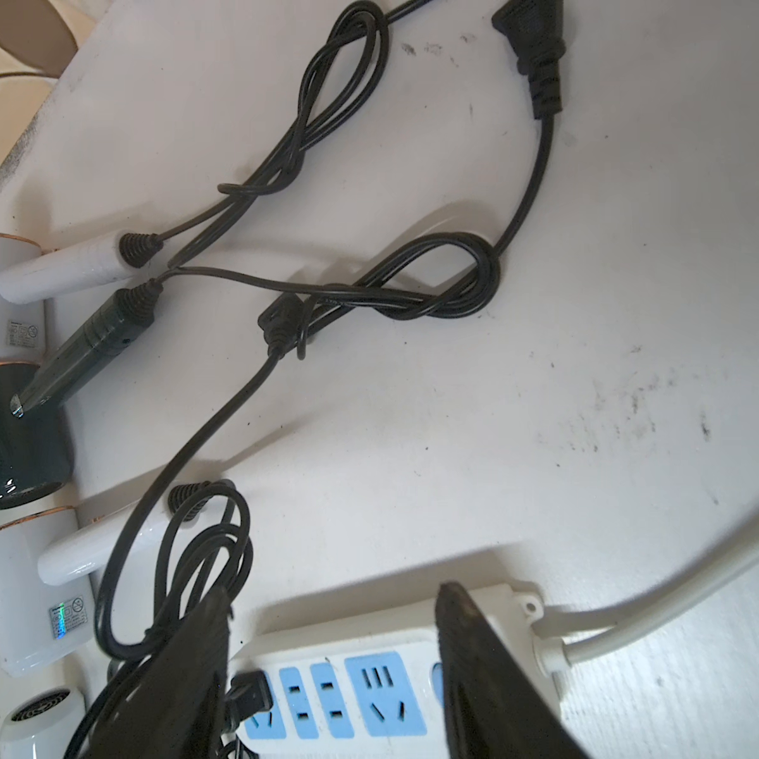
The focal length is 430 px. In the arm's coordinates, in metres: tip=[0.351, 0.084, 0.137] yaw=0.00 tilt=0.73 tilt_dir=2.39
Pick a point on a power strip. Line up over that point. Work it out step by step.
Power strip: pixel (356, 673)
Where the gripper would land: (474, 491)
Gap right in the image ≈ -0.049 m
Gap up in the image ≈ -0.085 m
Image right, in the arm's axes = (cos(yaw), sin(yaw)) = (cos(0.00), sin(0.00)) = (1.000, 0.000)
Image up, in the arm's axes = (-sin(yaw), cos(yaw)) = (0.000, 1.000)
Move = gap right × image right + gap up × image up = -0.049 × (1.000, 0.000) + (-0.085) × (0.000, 1.000) = (-0.049, -0.085) m
Goal = tip + move = (0.351, 0.084) + (-0.049, -0.085) = (0.302, -0.001) m
Distance to move = √((-0.049)² + (-0.085)²) = 0.098 m
Lined up before moving (within 0.02 m)? 0.098 ≥ 0.02, so no
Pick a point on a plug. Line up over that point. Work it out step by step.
Plug: pixel (533, 30)
Where the gripper would land: (474, 491)
Gap right in the image ≈ 0.027 m
Gap up in the image ≈ 0.182 m
Image right, in the arm's axes = (cos(yaw), sin(yaw)) = (cos(0.00), sin(0.00)) = (1.000, 0.000)
Image up, in the arm's axes = (-sin(yaw), cos(yaw)) = (0.000, 1.000)
Move = gap right × image right + gap up × image up = 0.027 × (1.000, 0.000) + 0.182 × (0.000, 1.000) = (0.027, 0.182) m
Goal = tip + move = (0.351, 0.084) + (0.027, 0.182) = (0.378, 0.266) m
Distance to move = √(0.027² + 0.182²) = 0.184 m
Lined up before moving (within 0.02 m)? 0.184 ≥ 0.02, so no
